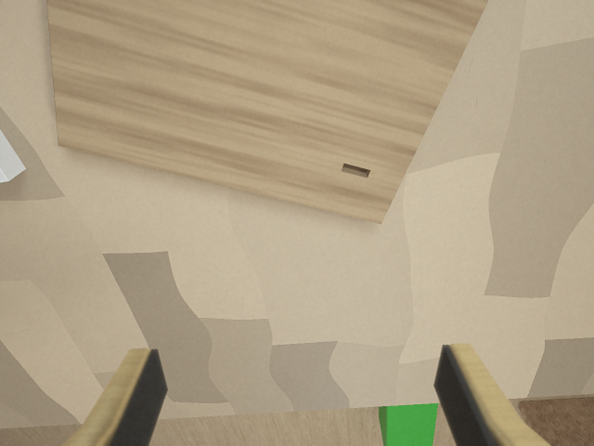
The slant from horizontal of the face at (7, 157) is 90 deg.
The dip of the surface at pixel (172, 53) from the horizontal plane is 0 deg.
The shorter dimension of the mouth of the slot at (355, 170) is 6 mm.
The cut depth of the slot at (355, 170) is 7 mm.
